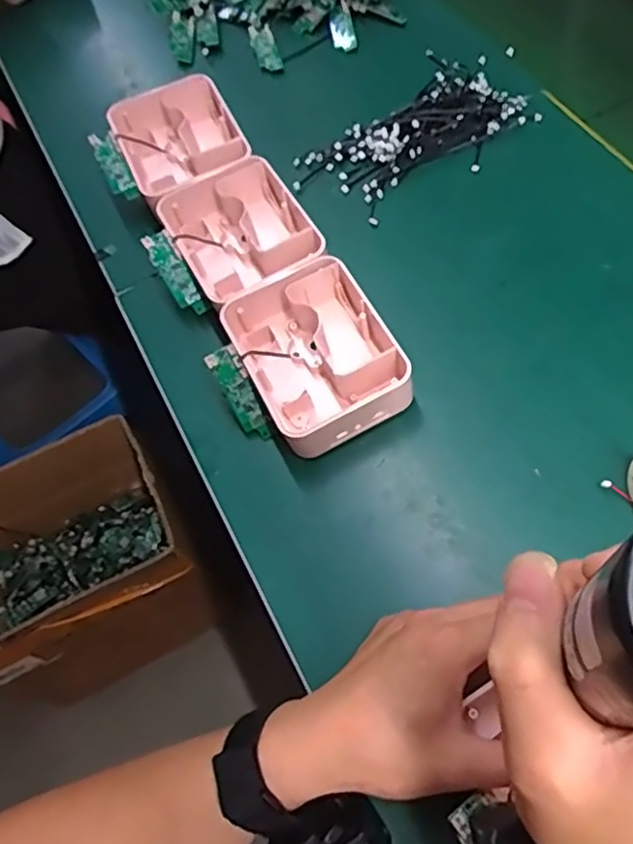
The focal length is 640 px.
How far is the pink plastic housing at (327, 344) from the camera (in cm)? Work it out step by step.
Opposite edges: (283, 278), (364, 431)
Physical size ≈ 12.8 cm
Apparent size = √((364 - 283)² + (431 - 278)²) = 173 px
Depth = focal length × physical size / apparent size = 640 × 12.8 / 173 = 47.4 cm
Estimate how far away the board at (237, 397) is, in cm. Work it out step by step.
Opposite edges: (217, 349), (266, 439)
Physical size ≈ 7.4 cm
Apparent size = √((266 - 217)² + (439 - 349)²) = 102 px
Depth = focal length × physical size / apparent size = 640 × 7.4 / 102 = 46.4 cm
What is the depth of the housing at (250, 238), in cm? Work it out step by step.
Opposite edges: (182, 257), (294, 196)
Physical size ≈ 10.5 cm
Apparent size = √((294 - 182)² + (257 - 196)²) = 128 px
Depth = focal length × physical size / apparent size = 640 × 10.5 / 128 = 52.5 cm
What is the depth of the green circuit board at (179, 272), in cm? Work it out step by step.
Opposite edges: (149, 234), (202, 315)
Physical size ≈ 7.6 cm
Apparent size = √((202 - 149)² + (315 - 234)²) = 97 px
Depth = focal length × physical size / apparent size = 640 × 7.6 / 97 = 50.1 cm
